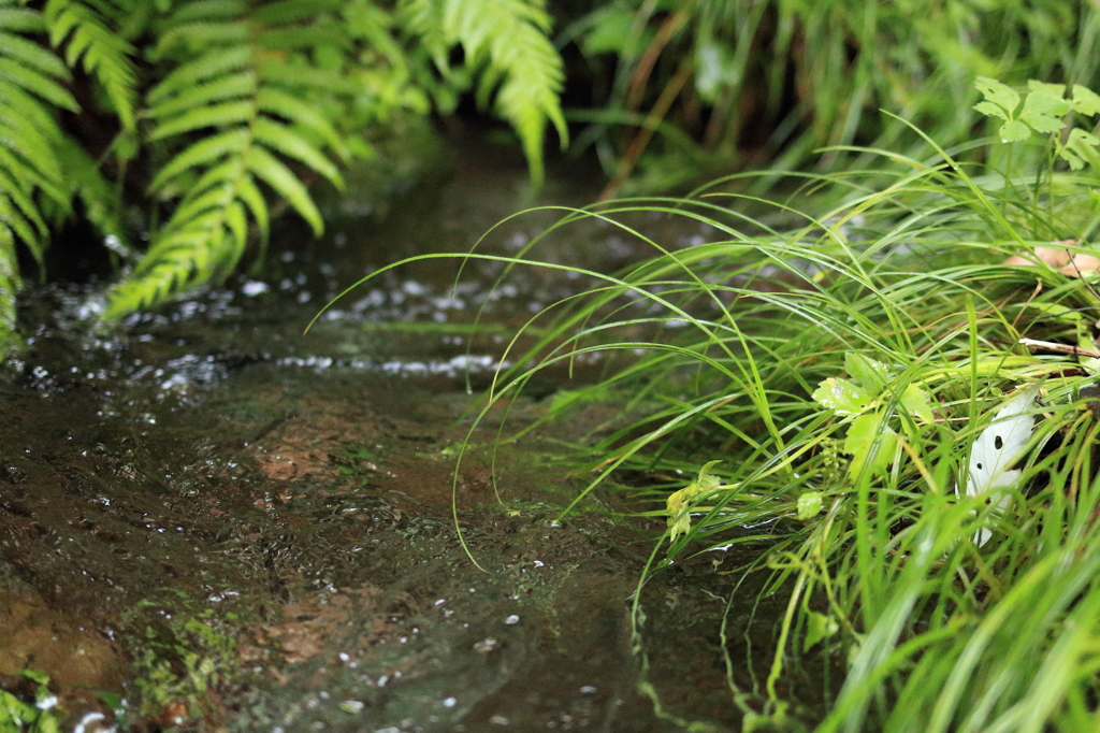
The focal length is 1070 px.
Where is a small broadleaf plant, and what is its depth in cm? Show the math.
Location: (869, 411)
Edge pixels: (857, 354), (882, 471)
Apparent span = sqrt((882 - 857)^2 + (471 - 354)^2) = 120 px
Physical span ≈ 5.5 cm
Depth = focal length * physical span / apparent span = 1070 * 5.5 / 120 = 49.0 cm
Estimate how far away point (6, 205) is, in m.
0.672
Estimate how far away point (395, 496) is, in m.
0.568
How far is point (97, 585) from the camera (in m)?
0.483
